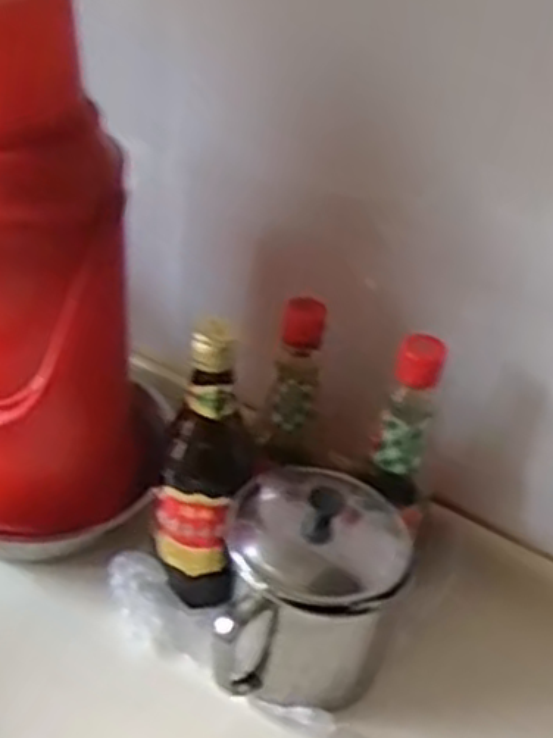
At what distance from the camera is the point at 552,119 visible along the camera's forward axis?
2.232 ft

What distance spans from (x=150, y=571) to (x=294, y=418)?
0.522 feet

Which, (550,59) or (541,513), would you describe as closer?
(550,59)

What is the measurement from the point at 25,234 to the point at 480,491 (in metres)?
0.391

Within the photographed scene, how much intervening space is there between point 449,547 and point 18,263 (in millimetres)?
387

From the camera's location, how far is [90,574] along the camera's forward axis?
768mm

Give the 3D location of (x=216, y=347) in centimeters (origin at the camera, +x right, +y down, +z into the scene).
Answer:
(-3.8, -1.3, 64.0)

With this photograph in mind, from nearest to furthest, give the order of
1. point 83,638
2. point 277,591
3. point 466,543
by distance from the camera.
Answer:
1. point 277,591
2. point 83,638
3. point 466,543

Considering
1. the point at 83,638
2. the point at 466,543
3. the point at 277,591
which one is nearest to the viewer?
the point at 277,591

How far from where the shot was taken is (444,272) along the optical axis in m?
0.777

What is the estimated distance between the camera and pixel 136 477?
2.846ft

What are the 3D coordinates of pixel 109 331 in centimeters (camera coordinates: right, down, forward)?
(-12.0, -2.6, 73.0)

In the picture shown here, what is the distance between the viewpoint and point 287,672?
27.26 inches

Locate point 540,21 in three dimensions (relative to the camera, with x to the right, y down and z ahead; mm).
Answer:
(161, -211, 662)

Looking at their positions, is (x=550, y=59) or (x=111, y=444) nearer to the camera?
(x=550, y=59)

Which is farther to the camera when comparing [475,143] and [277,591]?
[475,143]

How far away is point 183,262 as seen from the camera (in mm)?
903

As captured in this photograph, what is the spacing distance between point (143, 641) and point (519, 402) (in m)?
0.328

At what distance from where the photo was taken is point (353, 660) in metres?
0.700

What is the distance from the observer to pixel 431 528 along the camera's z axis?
78.4cm

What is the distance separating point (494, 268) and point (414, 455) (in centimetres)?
14.3

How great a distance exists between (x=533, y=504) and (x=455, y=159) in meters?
0.260

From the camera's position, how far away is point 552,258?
2.334 ft
